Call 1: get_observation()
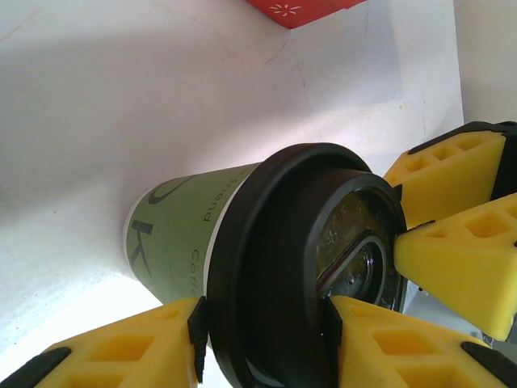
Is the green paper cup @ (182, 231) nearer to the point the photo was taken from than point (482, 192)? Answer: Yep.
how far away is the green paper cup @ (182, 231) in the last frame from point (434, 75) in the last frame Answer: I'd say 49.7 cm.
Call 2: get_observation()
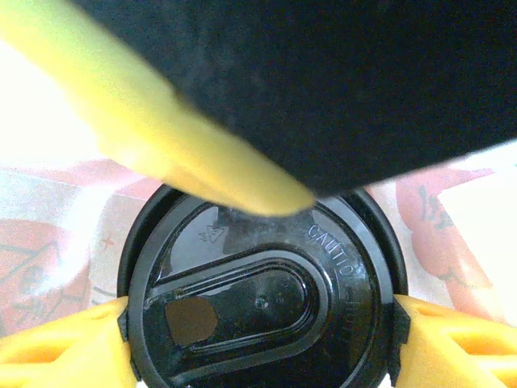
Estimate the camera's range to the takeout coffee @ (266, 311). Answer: Somewhere near 8.7 cm.
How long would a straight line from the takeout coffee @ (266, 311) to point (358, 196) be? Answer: approx 4.1 cm
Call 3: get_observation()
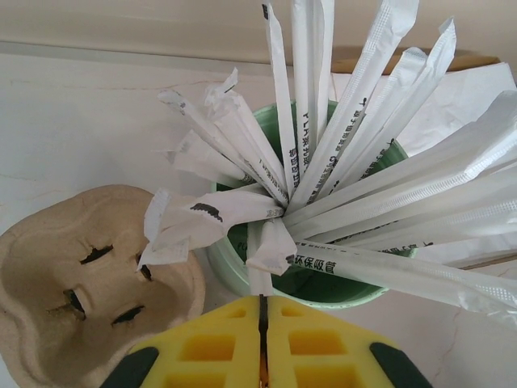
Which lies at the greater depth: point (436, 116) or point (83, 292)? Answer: Point (436, 116), by depth.
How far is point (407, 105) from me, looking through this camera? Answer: Roughly 14.6 cm.
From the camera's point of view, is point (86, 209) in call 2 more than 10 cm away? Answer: Yep.
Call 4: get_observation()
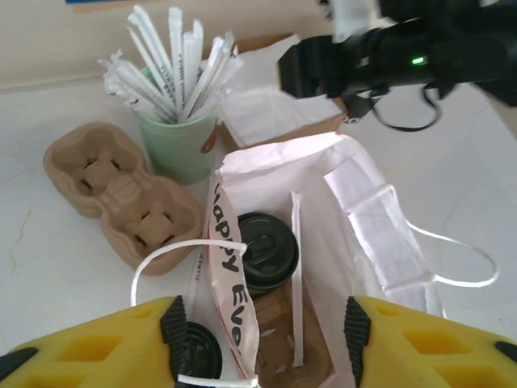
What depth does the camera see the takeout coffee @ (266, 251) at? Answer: Estimated at 34.7 cm.
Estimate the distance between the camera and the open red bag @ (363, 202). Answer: 26.7 cm or so.
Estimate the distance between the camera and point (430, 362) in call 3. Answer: 28.9 cm.
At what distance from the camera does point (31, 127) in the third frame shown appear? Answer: About 28.9 cm from the camera.
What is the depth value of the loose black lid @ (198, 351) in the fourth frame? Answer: That's 37.4 cm.
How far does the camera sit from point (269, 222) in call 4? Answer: It's 36.3 cm away.
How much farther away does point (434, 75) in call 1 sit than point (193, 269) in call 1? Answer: Estimated 36.9 cm.
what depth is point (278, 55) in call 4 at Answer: The depth is 58.7 cm.
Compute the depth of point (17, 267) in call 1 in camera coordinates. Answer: Looks like 13.5 cm.
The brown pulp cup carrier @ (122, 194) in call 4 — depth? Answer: 38.7 cm.
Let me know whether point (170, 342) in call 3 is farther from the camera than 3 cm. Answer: Yep.
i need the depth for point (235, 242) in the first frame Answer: About 8.0 cm from the camera.
